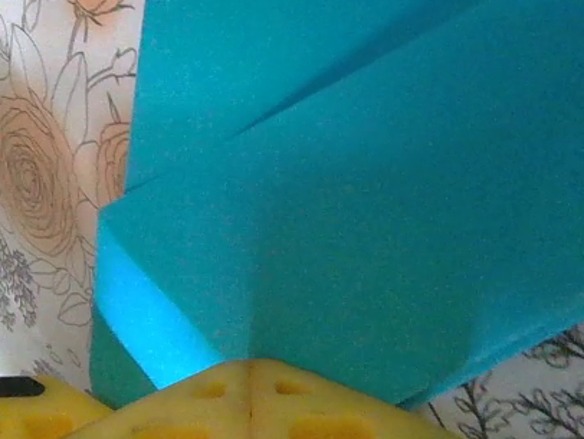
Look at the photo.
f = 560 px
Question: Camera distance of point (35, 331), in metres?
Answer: 0.150 metres

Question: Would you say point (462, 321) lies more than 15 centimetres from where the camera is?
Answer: no

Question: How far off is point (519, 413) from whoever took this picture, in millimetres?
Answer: 71 millimetres

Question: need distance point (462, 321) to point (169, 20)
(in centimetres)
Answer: 5.7 centimetres

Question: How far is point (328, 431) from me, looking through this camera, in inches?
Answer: 2.9 inches

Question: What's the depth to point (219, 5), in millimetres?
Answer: 74 millimetres

